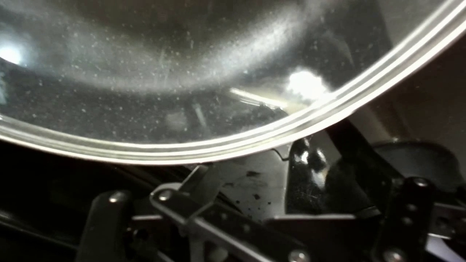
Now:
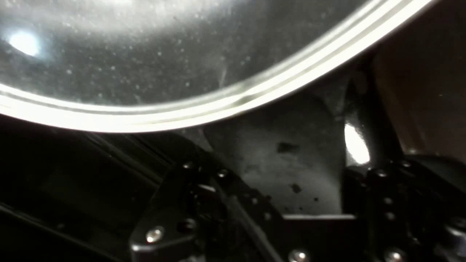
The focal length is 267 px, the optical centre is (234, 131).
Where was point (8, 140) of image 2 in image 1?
[16, 162]
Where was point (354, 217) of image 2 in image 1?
on the gripper
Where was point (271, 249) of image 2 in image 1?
on the gripper
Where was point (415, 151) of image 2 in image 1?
[398, 139]
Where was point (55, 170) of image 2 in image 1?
[63, 186]
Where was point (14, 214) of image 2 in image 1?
[29, 232]
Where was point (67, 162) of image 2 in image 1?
[74, 178]
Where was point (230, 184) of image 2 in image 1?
on the gripper
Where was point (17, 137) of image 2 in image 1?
[25, 158]
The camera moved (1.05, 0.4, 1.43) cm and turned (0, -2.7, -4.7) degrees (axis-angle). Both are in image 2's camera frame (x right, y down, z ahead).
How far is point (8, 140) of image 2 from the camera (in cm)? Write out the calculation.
Match in image 1: (16, 162)
Lens distortion: small
With the camera's turn undone = (16, 162) rotated by (0, 2.7, 4.7) degrees = (34, 144)
Disparity in x = 34 - 8 = 26 px
Pixels from centre = 34 - 234 = -200 px
Depth = (focal length · move right - pixels from centre · move ahead) / disparity = (267 · 1.05 - (-200) · 1.43) / 26 = (280.35 - (-286)) / 26 = 566.35 / 26 = 21.8 cm
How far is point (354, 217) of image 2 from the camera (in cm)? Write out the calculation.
Match in image 1: it moves with the camera, so can't triangulate
Depth by eye ≈ 8.8 cm
